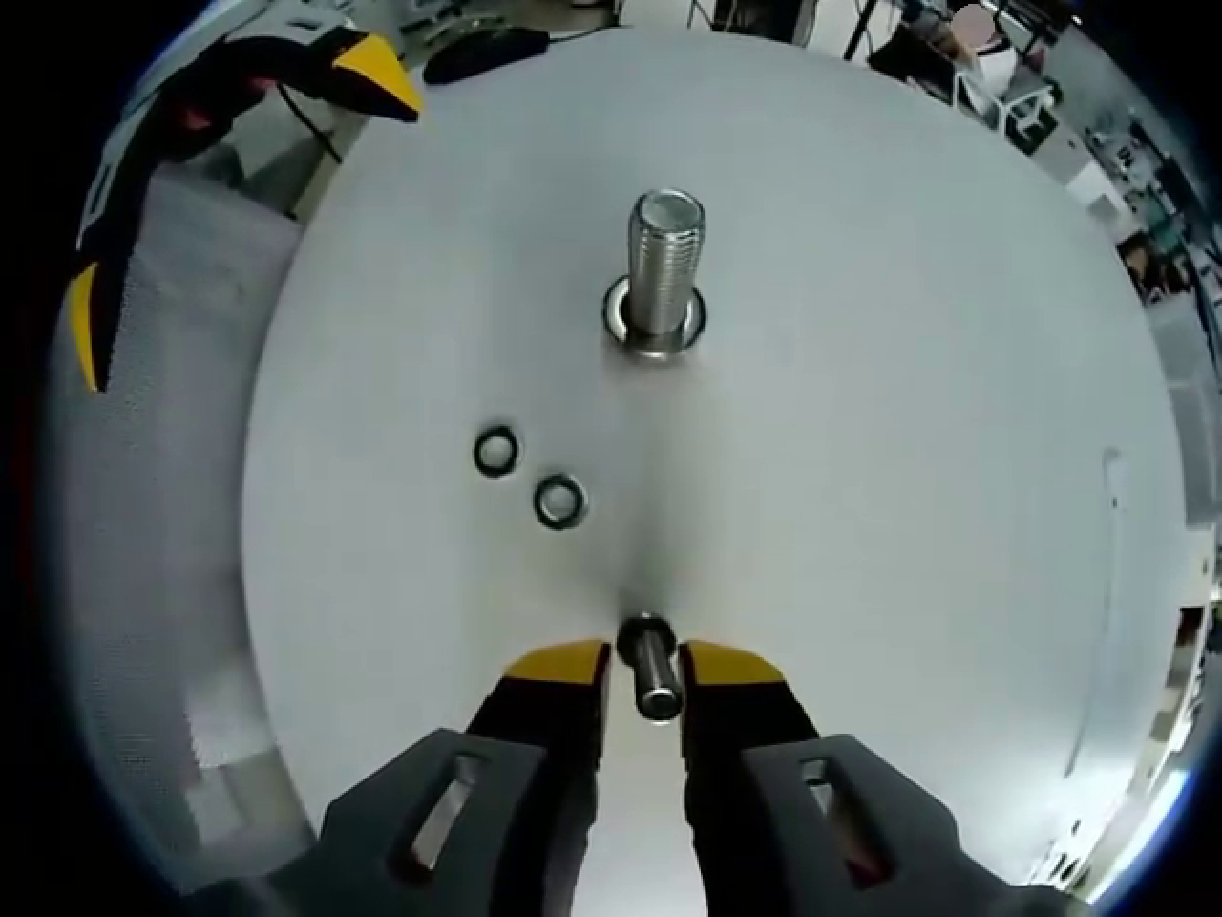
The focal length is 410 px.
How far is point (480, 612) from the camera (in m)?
0.13
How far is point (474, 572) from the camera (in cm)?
13.5
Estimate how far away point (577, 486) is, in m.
0.14
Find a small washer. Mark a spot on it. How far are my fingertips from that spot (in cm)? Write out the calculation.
Where the fingertips would meet: at (639, 651), depth ≈ 12.5 cm
Small washer: at (562, 505), depth ≈ 13.8 cm
Forward = object depth - fingertip depth = 13.8 - 12.5 = 1.3 cm
Right of the fingertips ≈ -2.6 cm
Down from the fingertips ≈ -4.8 cm
Straight-line distance = sqrt(forward^2 + right^2 + down^2) = sqrt(1.3^2 + (-2.6)^2 + (-4.8)^2) = 5.6 cm
